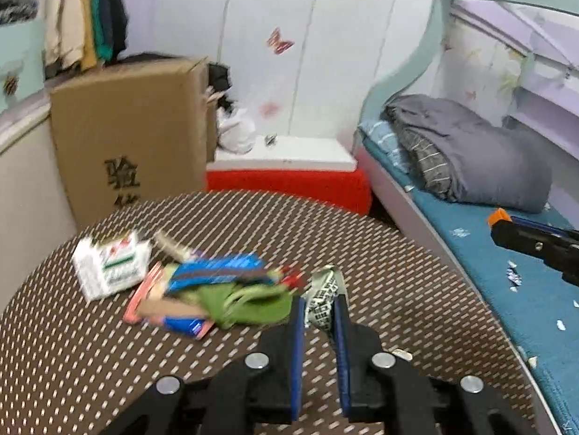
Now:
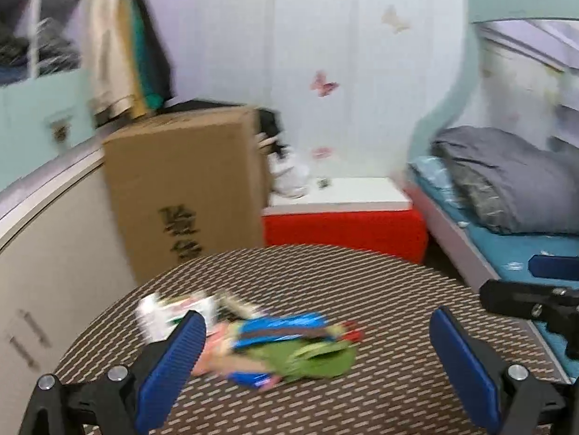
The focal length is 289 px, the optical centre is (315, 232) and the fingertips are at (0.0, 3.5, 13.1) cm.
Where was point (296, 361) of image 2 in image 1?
[231, 306]
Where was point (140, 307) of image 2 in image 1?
[75, 253]
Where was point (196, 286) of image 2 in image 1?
[133, 231]
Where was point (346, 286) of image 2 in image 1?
[288, 234]
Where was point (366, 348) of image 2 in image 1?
[305, 294]
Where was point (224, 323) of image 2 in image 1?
[159, 266]
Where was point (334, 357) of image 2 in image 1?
[271, 303]
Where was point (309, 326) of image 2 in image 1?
[247, 268]
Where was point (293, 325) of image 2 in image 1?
[231, 267]
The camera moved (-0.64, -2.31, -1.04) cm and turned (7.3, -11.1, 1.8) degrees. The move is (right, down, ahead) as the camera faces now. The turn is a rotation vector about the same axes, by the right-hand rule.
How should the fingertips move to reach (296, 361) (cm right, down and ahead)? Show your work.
Match in image 1: (231, 306)
Lens distortion: too large to triangulate
Depth by eye ≈ 23.6 cm
Right of the camera ≈ -1.7 cm
Down from the camera ≈ 11.4 cm
From the fingertips = (right, down, depth) − fingertips = (-1.7, 11.4, 23.6) − (0.0, 3.5, 13.1) = (-1.7, 7.9, 10.5) cm
Between the fingers? no
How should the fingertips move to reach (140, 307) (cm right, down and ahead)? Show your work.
Match in image 1: (75, 253)
Lens distortion: too large to triangulate
Depth by eye ≈ 25.9 cm
Right of the camera ≈ -18.6 cm
Down from the camera ≈ 8.0 cm
From the fingertips = (right, down, depth) − fingertips = (-18.6, 8.0, 25.9) − (0.0, 3.5, 13.1) = (-18.6, 4.5, 12.8) cm
Between the fingers? no
